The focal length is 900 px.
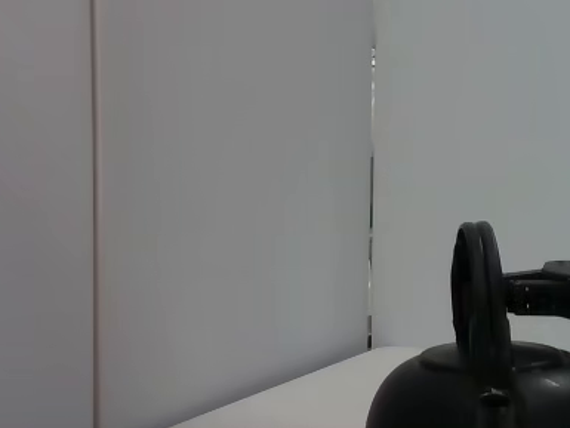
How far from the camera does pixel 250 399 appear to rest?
2.514 ft

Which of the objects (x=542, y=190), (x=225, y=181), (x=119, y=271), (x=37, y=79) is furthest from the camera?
(x=542, y=190)

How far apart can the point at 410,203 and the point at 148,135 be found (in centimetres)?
36.3

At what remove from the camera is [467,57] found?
2.923 feet

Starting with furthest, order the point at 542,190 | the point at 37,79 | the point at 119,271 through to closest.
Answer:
the point at 542,190 > the point at 119,271 > the point at 37,79

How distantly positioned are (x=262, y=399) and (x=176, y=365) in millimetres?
102

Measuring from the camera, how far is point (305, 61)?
0.83m

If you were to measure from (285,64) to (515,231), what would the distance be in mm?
283

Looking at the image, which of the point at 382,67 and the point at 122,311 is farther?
the point at 382,67

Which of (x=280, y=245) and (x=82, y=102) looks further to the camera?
(x=280, y=245)

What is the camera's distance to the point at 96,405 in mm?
628

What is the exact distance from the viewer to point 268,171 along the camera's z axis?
785mm

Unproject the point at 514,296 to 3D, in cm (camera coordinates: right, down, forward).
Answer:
(12.3, 4.4, 48.0)

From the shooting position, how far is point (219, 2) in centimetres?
71.6

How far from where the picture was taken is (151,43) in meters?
0.65

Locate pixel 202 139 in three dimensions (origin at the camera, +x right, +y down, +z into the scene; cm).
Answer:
(-6.5, -5.8, 70.6)

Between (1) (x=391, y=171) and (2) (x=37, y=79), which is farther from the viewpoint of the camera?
(1) (x=391, y=171)

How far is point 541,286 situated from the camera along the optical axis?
48.0cm

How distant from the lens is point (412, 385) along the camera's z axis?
440 mm

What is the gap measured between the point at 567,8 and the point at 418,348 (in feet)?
1.22

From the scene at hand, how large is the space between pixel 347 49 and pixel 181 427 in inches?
15.97

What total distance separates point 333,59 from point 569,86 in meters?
0.22

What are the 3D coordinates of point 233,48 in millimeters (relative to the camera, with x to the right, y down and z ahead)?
(-42, -135, 735)
